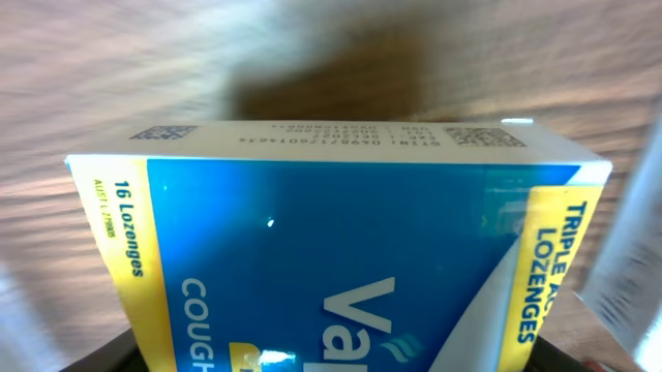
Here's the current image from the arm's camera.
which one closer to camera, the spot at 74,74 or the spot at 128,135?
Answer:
The spot at 128,135.
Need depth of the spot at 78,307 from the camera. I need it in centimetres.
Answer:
About 14.9 cm.
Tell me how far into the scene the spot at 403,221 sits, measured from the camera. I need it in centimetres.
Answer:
About 5.3 cm.
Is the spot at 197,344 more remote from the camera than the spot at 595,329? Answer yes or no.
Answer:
No.
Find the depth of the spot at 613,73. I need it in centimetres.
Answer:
About 10.0 cm.
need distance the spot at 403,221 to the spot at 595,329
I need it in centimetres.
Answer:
About 15.3 cm.
